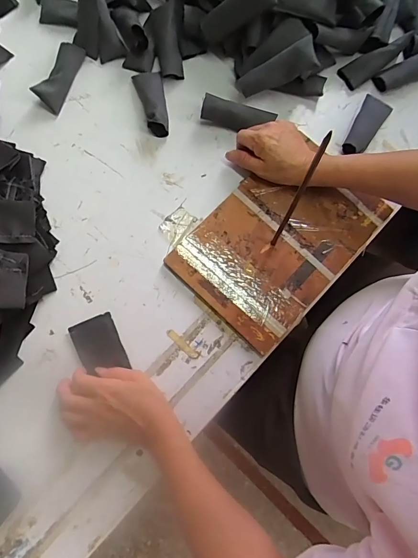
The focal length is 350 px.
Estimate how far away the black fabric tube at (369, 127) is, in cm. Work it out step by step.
Edges: (373, 96), (345, 154)
Physical span ~ 9.3 cm
Span in pixels = sqrt((373 - 345)**2 + (154 - 96)**2) = 64 px
Distance = focal length * physical span / span in pixels = 350 * 9.3 / 64 = 50.9 cm
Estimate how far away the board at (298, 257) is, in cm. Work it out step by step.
Edges: (385, 201), (250, 348)
Physical span ~ 26.8 cm
Span in pixels = sqrt((385 - 250)**2 + (348 - 201)**2) = 200 px
Distance = focal length * physical span / span in pixels = 350 * 26.8 / 200 = 46.9 cm
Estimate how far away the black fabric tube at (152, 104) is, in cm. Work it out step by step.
Edges: (144, 72), (165, 137)
Physical span ~ 9.7 cm
Span in pixels = sqrt((165 - 144)**2 + (137 - 72)**2) = 68 px
Distance = focal length * physical span / span in pixels = 350 * 9.7 / 68 = 49.9 cm
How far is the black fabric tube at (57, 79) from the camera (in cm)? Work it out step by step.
Edges: (73, 43), (43, 103)
Physical span ~ 9.6 cm
Span in pixels = sqrt((73 - 43)**2 + (103 - 43)**2) = 67 px
Distance = focal length * physical span / span in pixels = 350 * 9.6 / 67 = 50.1 cm
